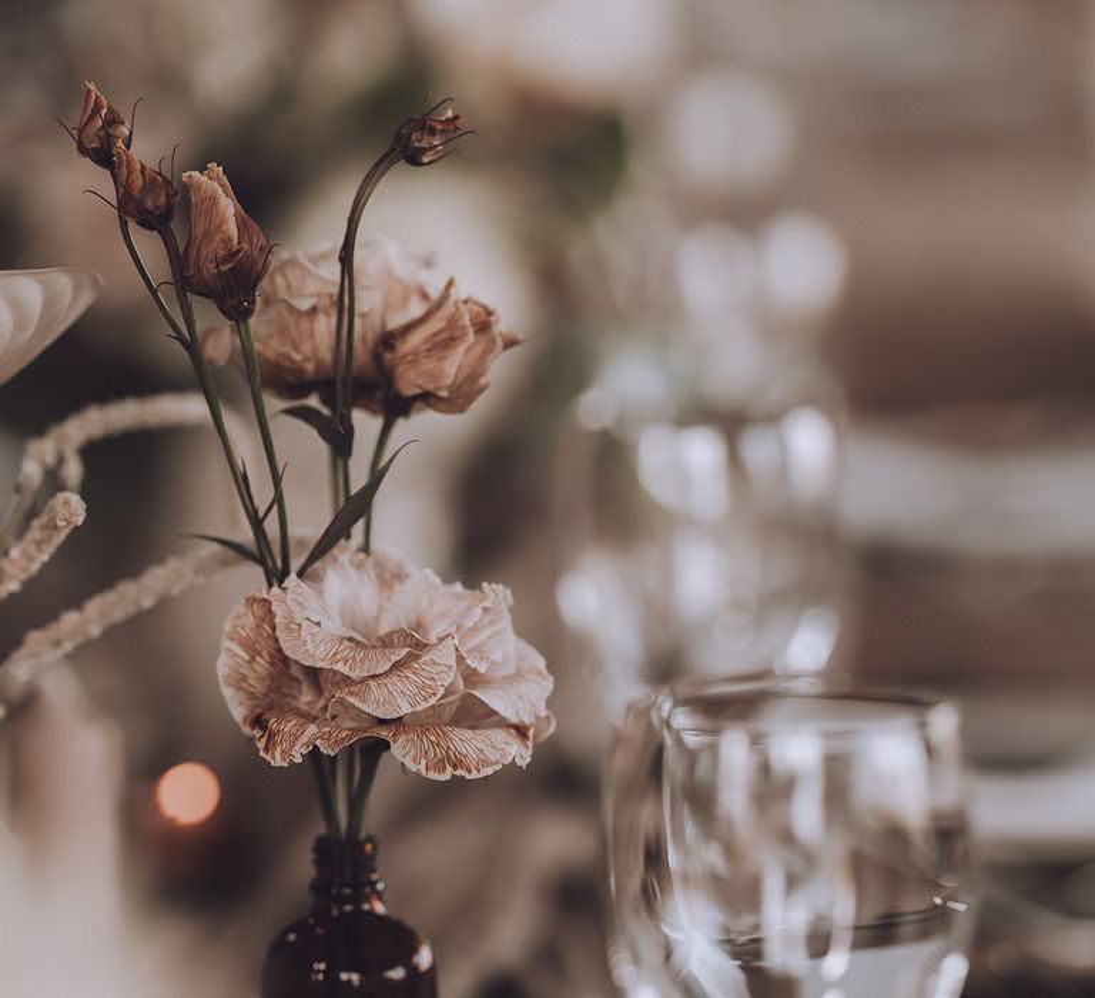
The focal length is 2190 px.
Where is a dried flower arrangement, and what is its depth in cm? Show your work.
Location: (342, 596)
Endpoints: (91, 89), (422, 773)
Size in the image = sqrt((422 - 91)^2 + (773 - 89)^2) = 760 px
True size ≈ 15.8 cm
Depth = focal length * true size / size in the image = 2190 * 15.8 / 760 = 45.5 cm
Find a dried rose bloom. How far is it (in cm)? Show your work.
Location: (385, 667)
Endpoints: (223, 642), (548, 693)
Size in the image = sqrt((548 - 223)^2 + (693 - 642)^2) = 329 px
True size ≈ 6.7 cm
Depth = focal length * true size / size in the image = 2190 * 6.7 / 329 = 44.6 cm
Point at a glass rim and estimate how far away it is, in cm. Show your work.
Location: (756, 689)
Endpoints: (659, 706), (958, 712)
Size in the image = sqrt((958 - 659)^2 + (712 - 706)^2) = 299 px
True size ≈ 7.2 cm
Depth = focal length * true size / size in the image = 2190 * 7.2 / 299 = 52.7 cm
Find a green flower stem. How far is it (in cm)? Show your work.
Location: (350, 311)
Endpoints: (338, 505), (389, 148)
Size in the image = sqrt((389 - 338)^2 + (505 - 148)^2) = 361 px
True size ≈ 7.7 cm
Depth = focal length * true size / size in the image = 2190 * 7.7 / 361 = 46.7 cm
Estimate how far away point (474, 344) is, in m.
0.477
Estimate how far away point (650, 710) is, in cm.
50.9
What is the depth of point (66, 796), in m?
0.598
